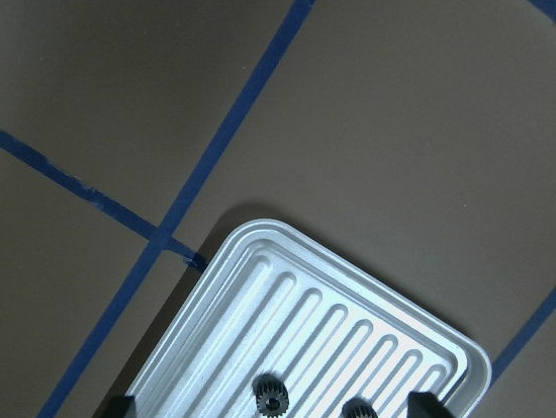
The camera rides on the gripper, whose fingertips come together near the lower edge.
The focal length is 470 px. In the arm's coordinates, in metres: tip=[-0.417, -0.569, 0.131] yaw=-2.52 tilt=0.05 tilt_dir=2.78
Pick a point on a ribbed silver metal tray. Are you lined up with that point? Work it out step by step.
Ribbed silver metal tray: pixel (278, 306)
Where the gripper would land: (247, 293)
Offset right in the picture ≈ 0.020 m
Offset up in the picture ≈ -0.010 m
Picture right, in the arm's axes = (cos(yaw), sin(yaw)) = (cos(-2.52), sin(-2.52)) = (-0.813, -0.582)
Picture up, in the arm's axes = (-sin(yaw), cos(yaw)) = (0.582, -0.813)
Move = offset right × picture right + offset up × picture up = 0.020 × (-0.813, -0.582) + (-0.010) × (0.582, -0.813) = (-0.022, -0.004) m
New position = tip + move = (-0.417, -0.569) + (-0.022, -0.004) = (-0.439, -0.573) m
Length of the move = √((-0.022)² + (-0.004)²) = 0.022 m
Lined up (within 0.02 m)? 0.022 ≥ 0.02, so no
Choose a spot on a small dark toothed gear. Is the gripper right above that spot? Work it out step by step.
Small dark toothed gear: pixel (271, 395)
Where the gripper would land: (247, 293)
Offset right in the picture ≈ 0.015 m
Offset up in the picture ≈ -0.067 m
Picture right, in the arm's axes = (cos(yaw), sin(yaw)) = (cos(-2.52), sin(-2.52)) = (-0.813, -0.582)
Picture up, in the arm's axes = (-sin(yaw), cos(yaw)) = (0.582, -0.813)
Move = offset right × picture right + offset up × picture up = 0.015 × (-0.813, -0.582) + (-0.067) × (0.582, -0.813) = (-0.051, 0.046) m
New position = tip + move = (-0.417, -0.569) + (-0.051, 0.046) = (-0.468, -0.523) m
Length of the move = √((-0.051)² + 0.046²) = 0.069 m
Lined up (within 0.02 m)? 0.069 ≥ 0.02, so no
